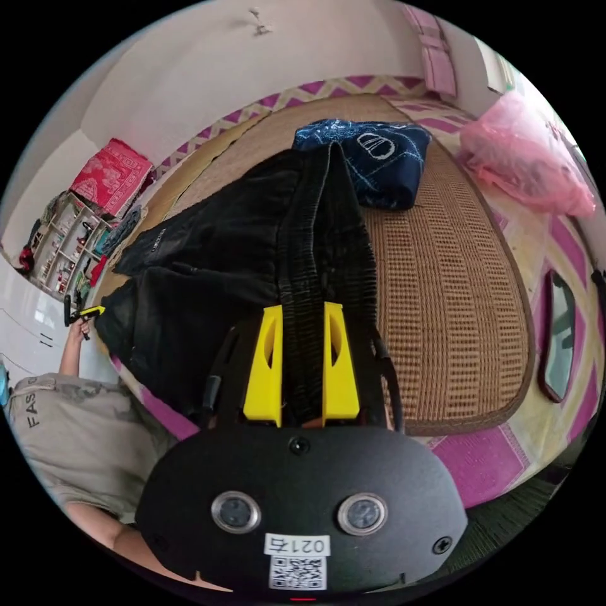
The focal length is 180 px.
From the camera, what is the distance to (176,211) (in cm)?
62.2

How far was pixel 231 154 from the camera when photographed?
74.2 cm

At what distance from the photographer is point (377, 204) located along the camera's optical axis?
33.4 cm

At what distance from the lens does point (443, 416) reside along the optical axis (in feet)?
0.633

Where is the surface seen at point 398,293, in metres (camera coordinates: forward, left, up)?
(0.276, -0.153, 0.027)

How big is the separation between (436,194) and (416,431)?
498 millimetres

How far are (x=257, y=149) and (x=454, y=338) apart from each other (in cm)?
102.4

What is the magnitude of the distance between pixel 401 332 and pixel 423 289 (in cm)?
8.5

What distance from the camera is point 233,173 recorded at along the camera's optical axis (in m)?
0.594

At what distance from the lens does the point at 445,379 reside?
210mm

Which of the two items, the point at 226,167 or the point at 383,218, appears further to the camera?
the point at 226,167

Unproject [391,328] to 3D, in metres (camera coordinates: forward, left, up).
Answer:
(0.262, -0.134, -0.030)

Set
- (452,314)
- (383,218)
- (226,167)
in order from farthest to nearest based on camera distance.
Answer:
(226,167), (383,218), (452,314)

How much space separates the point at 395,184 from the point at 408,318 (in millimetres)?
265

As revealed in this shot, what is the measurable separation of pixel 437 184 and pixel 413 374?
0.461 m

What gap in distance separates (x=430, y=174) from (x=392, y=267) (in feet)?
1.145

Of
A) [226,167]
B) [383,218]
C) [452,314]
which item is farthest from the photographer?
[226,167]

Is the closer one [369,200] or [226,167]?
[369,200]

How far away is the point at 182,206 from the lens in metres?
0.623

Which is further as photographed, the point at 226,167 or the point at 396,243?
the point at 226,167

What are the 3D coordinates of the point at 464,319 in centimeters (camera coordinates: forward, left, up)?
(22.6, -26.0, -1.6)

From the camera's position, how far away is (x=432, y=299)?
0.254 meters

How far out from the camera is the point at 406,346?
245mm
